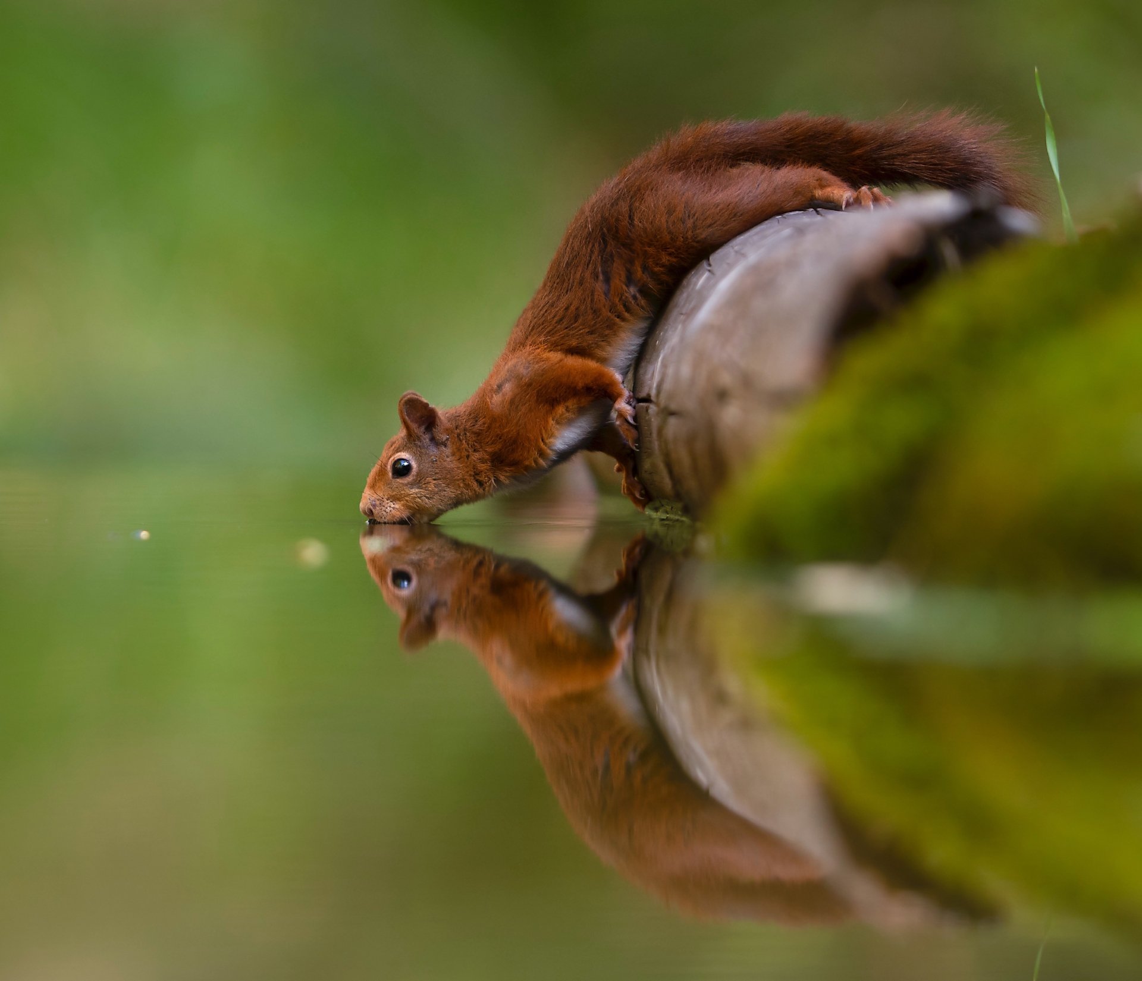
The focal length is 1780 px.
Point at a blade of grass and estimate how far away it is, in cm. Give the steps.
Pixel: (1056, 161)
Edges: (1037, 68), (1071, 241)
Size in pixels = √((1071 - 1037)² + (241 - 68)²) = 176 px
Actual size ≈ 7.0 cm
Depth = focal length × actual size / size in pixels = 1780 × 7.0 / 176 = 70.8 cm
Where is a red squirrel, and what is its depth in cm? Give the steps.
Pixel: (640, 276)
Edges: (361, 505), (946, 112)
Size in pixels = √((946 - 361)² + (505 - 112)²) = 705 px
Actual size ≈ 36.0 cm
Depth = focal length × actual size / size in pixels = 1780 × 36.0 / 705 = 90.9 cm
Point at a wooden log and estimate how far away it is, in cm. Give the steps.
Pixel: (786, 326)
Edges: (639, 456), (960, 195)
Size in pixels = √((960 - 639)² + (456 - 195)²) = 414 px
Actual size ≈ 16.1 cm
Depth = focal length × actual size / size in pixels = 1780 × 16.1 / 414 = 69.2 cm
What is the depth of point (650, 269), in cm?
87.5
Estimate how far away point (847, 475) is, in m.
0.596
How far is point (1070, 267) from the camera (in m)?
0.596
